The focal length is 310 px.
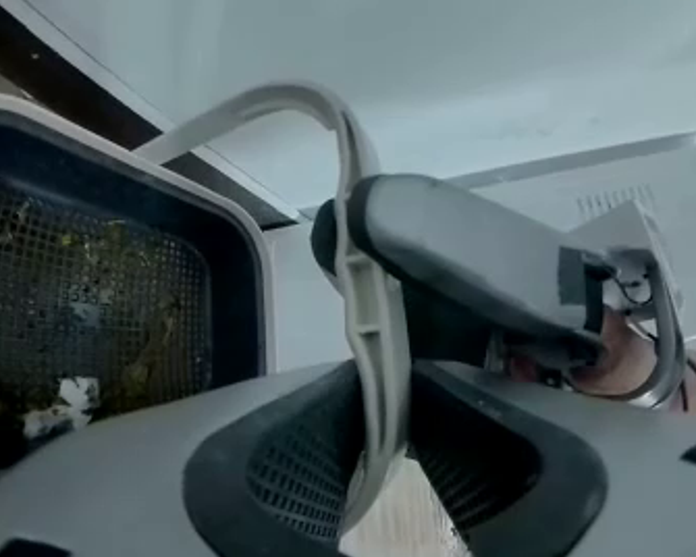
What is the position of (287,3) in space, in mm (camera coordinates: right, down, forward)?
(-50, -196, 174)

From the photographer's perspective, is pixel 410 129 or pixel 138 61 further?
pixel 410 129

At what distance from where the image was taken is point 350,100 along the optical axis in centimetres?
28.0

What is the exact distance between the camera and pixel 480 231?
0.249 ft

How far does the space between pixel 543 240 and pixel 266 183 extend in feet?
1.36

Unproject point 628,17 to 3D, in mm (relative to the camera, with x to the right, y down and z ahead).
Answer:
(243, -216, 148)

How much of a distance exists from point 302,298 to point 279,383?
42.9cm

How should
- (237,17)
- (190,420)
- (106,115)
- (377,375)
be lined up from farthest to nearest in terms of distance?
(106,115) → (237,17) → (377,375) → (190,420)

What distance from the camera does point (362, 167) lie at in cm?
11.1

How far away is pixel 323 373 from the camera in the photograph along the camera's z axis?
0.345 feet

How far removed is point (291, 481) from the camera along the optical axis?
0.265ft

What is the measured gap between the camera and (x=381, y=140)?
0.35m

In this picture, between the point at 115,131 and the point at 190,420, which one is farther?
the point at 115,131

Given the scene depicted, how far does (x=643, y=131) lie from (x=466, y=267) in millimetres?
496

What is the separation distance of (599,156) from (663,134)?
0.12 metres

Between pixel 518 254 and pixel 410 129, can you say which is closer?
pixel 518 254

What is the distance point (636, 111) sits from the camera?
265mm

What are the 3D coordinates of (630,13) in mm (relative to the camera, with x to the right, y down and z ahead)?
(242, -217, 143)

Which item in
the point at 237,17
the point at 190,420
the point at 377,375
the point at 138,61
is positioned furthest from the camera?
the point at 138,61

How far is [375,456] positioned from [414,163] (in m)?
0.37

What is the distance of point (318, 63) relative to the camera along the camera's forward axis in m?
0.23

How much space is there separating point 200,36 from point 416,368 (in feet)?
0.91

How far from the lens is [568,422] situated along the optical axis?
6.4 cm
